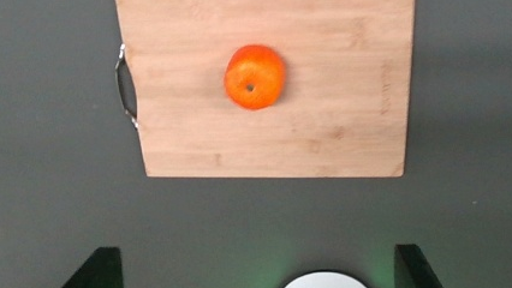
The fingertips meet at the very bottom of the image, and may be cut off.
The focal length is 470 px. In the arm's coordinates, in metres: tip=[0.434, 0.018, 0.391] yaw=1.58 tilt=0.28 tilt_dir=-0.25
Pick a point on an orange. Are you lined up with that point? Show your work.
Orange: at (255, 76)
Where the gripper would land: (303, 36)
Offset right in the picture: about -0.049 m
Offset up in the picture: about -0.030 m
Picture right, in the arm's axes = (cos(yaw), sin(yaw)) = (cos(1.58), sin(1.58)) = (-0.009, 1.000)
Picture up, in the arm's axes = (-sin(yaw), cos(yaw)) = (-1.000, -0.009)
Move = offset right * picture right + offset up * picture up = -0.049 * (-0.009, 1.000) + (-0.030) * (-1.000, -0.009) = (0.030, -0.049) m
New position = tip + move = (0.434, 0.018) + (0.030, -0.049) = (0.464, -0.031) m
Distance to move = sqrt(0.030^2 + (-0.049)^2) = 0.057 m
Lined up (within 0.02 m)? 0.057 >= 0.02, so no
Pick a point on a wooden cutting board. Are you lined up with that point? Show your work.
Wooden cutting board: at (335, 124)
Where the gripper would land: (303, 36)
Offset right in the picture: about 0.037 m
Offset up in the picture: about -0.108 m
Picture right, in the arm's axes = (cos(yaw), sin(yaw)) = (cos(1.58), sin(1.58)) = (-0.009, 1.000)
Picture up, in the arm's axes = (-sin(yaw), cos(yaw)) = (-1.000, -0.009)
Move = offset right * picture right + offset up * picture up = 0.037 * (-0.009, 1.000) + (-0.108) * (-1.000, -0.009) = (0.108, 0.038) m
New position = tip + move = (0.434, 0.018) + (0.108, 0.038) = (0.542, 0.056) m
Distance to move = sqrt(0.108^2 + 0.038^2) = 0.114 m
Lined up (within 0.02 m)? 0.114 >= 0.02, so no
